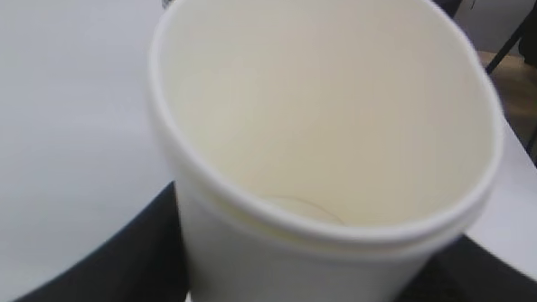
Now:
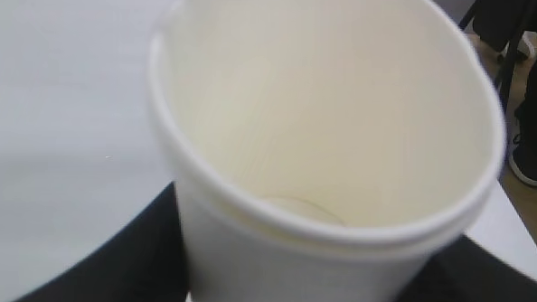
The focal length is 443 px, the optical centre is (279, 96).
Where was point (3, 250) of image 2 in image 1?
[93, 223]
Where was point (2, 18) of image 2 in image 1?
[82, 19]
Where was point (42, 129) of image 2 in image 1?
[123, 119]
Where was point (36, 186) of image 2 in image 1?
[119, 169]
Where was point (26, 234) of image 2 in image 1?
[113, 210]
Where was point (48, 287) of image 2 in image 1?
on the gripper
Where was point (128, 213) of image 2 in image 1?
hidden
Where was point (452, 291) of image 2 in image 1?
on the gripper
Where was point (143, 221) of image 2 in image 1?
on the gripper
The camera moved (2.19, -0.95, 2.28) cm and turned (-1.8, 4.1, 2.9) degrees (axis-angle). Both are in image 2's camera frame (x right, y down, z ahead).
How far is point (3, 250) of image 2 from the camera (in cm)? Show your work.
Match in image 1: (93, 223)
Lens distortion: small
Without the rotation = (93, 223) rotated by (1.8, -4.1, -2.9) degrees = (63, 222)
Shift in x = 63 - 3 = 60 px
Pixels from centre = 63 - 279 = -216 px
Depth = (focal length * move right - pixels from centre * move ahead) / shift = (443 * 2.19 - (-216) * 2.28) / 60 = (970.17 - (-492.48)) / 60 = 1462.65 / 60 = 24.4 cm
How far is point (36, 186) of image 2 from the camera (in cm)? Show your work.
Match in image 1: (119, 169)
Lens distortion: small
Without the rotation = (119, 169) rotated by (1.8, -4.1, -2.9) degrees = (87, 166)
Shift in x = 87 - 36 = 51 px
Pixels from centre = 87 - 279 = -192 px
Depth = (focal length * move right - pixels from centre * move ahead) / shift = (443 * 2.19 - (-192) * 2.28) / 51 = (970.17 - (-437.76)) / 51 = 1407.93 / 51 = 27.6 cm
